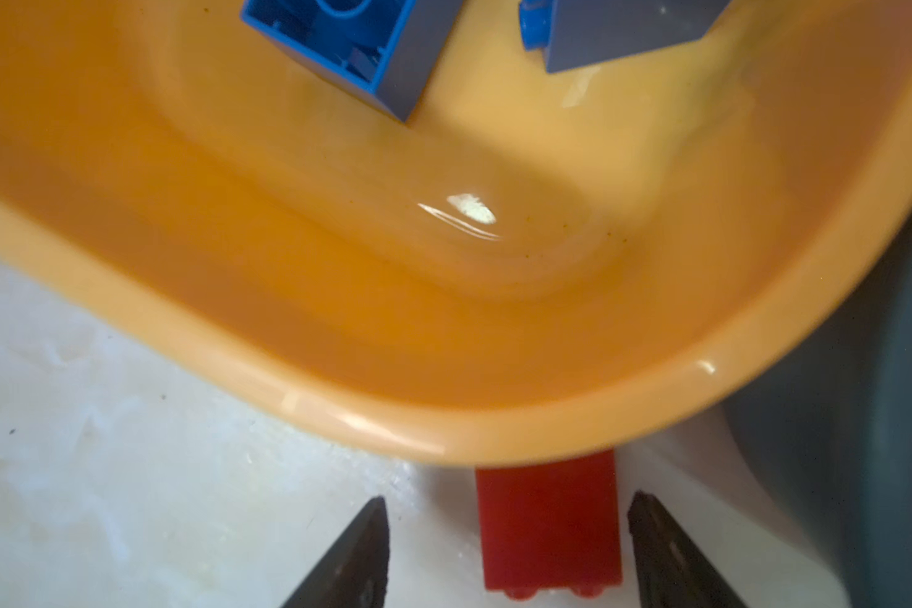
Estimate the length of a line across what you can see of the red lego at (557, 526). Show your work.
Real span: about 3.1 cm
Edge pixels: (480, 533), (619, 522)
Span in pixels = sqrt((619 - 480)^2 + (533 - 522)^2) = 139 px
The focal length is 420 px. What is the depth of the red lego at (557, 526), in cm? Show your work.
Depth = focal length * real span / span in pixels = 420 * 3.1 / 139 = 9.4 cm
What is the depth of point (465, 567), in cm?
11.1
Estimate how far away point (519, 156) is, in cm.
10.3
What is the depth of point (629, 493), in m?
0.108
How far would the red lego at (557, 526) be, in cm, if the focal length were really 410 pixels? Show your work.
Depth = focal length * real span / span in pixels = 410 * 3.1 / 139 = 9.1 cm
